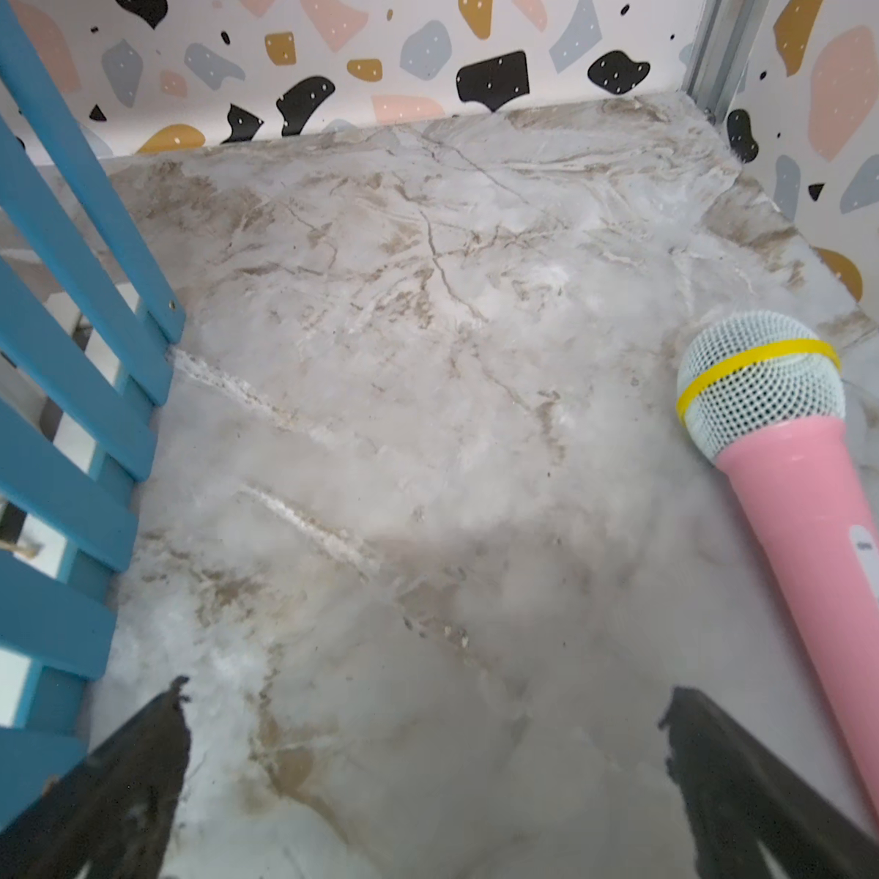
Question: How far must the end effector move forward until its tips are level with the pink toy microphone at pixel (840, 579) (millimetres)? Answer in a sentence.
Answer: The pink toy microphone at pixel (840, 579) lies ahead of the gripper tips, along the gripper axis, by 48 mm.

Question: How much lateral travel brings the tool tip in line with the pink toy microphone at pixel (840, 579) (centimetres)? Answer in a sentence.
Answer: To line the gripper up with the pink toy microphone at pixel (840, 579), it needs to move 11.8 cm right.

